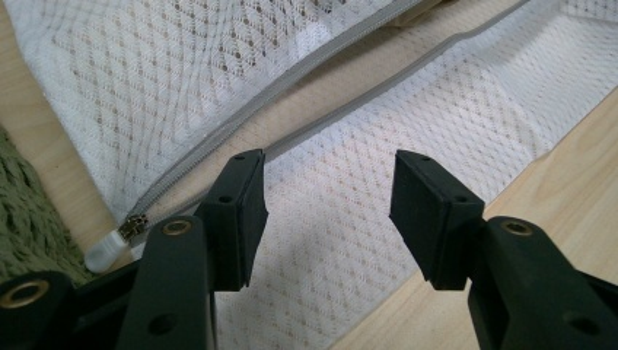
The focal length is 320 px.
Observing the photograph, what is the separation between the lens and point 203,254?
0.202 feet

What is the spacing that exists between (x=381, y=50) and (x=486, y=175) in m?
0.094

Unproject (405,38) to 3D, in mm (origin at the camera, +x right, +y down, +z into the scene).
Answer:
(61, -85, 197)

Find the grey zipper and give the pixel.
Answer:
(292, 82)

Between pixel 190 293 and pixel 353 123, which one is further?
pixel 353 123

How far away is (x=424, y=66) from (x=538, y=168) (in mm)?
85

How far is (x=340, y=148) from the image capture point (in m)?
0.160

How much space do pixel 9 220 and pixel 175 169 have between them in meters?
0.057

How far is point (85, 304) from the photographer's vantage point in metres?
0.060

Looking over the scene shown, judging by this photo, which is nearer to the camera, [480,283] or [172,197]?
[480,283]

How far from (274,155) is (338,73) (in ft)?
0.208

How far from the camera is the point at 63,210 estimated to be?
0.130 metres

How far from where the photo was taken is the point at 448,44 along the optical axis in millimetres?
197

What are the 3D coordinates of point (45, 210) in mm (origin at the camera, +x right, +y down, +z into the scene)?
(-96, 13, 114)

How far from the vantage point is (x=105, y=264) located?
12.3 centimetres

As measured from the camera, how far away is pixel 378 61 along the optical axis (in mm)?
186

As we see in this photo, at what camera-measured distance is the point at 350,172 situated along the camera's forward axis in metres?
0.156

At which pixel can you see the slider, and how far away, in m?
(133, 225), 0.130 m
